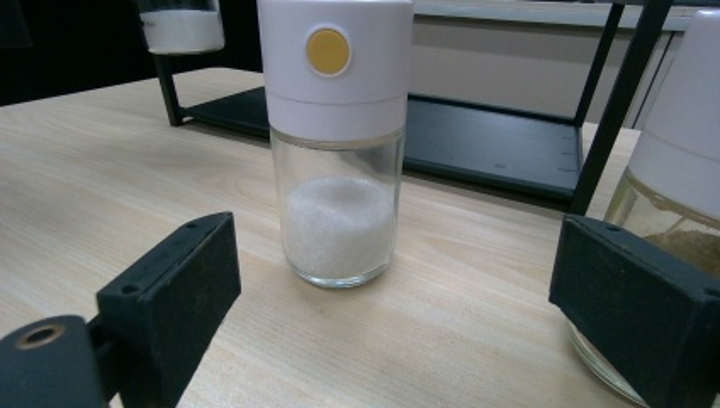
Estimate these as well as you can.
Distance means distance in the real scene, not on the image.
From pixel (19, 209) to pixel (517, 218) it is thirty-three centimetres.
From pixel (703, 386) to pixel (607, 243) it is three centimetres.
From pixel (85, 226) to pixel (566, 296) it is twenty-six centimetres.
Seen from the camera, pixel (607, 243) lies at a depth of eight centimetres.
